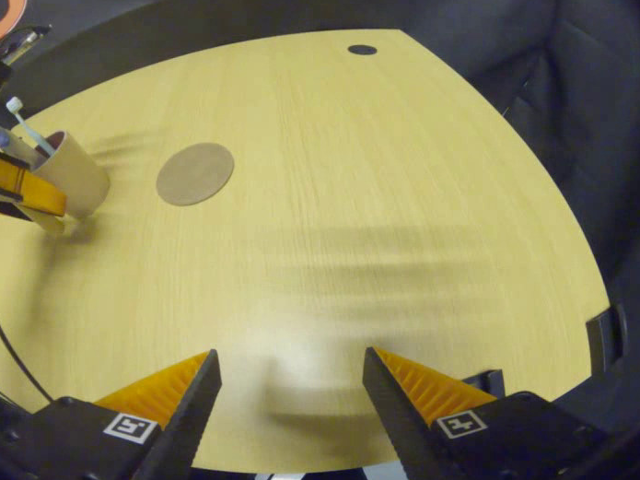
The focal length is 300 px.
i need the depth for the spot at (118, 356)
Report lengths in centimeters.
21 centimeters

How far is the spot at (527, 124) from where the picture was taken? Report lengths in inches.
25 inches

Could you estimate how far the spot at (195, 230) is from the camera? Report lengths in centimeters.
27 centimeters

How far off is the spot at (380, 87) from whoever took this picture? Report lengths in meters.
0.37 meters

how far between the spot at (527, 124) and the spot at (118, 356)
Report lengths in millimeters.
1012 millimeters

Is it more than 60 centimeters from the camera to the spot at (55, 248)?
nope

